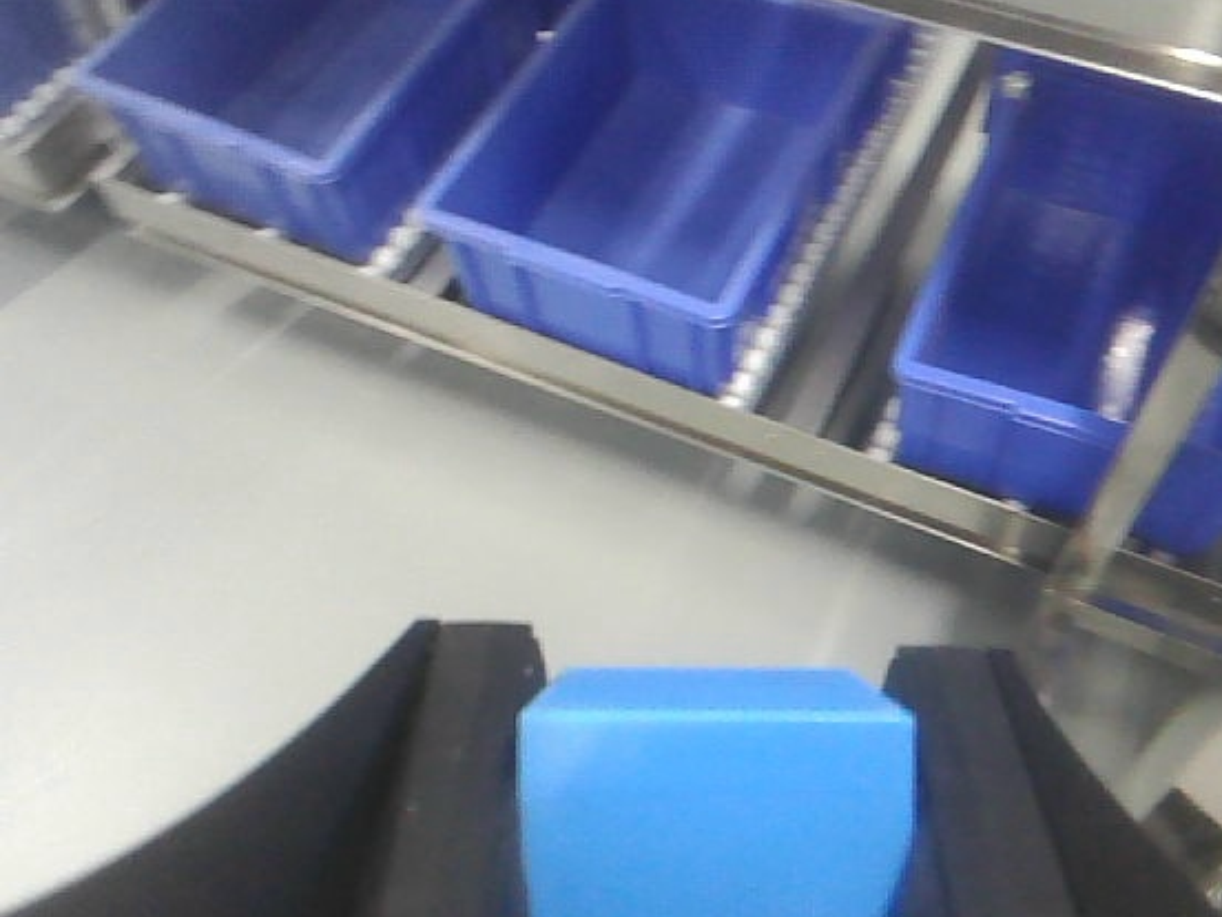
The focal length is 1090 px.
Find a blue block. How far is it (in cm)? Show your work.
Pixel: (720, 816)
Edges: (526, 862), (902, 868)
Apparent size = sqrt((902 - 526)^2 + (868 - 862)^2) = 376 px
Actual size: about 3.3 cm
Distance = focal length * actual size / apparent size = 1090 * 3.3 / 376 = 9.6 cm
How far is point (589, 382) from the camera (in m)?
1.182
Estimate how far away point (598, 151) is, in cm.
132.1
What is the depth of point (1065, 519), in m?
1.019
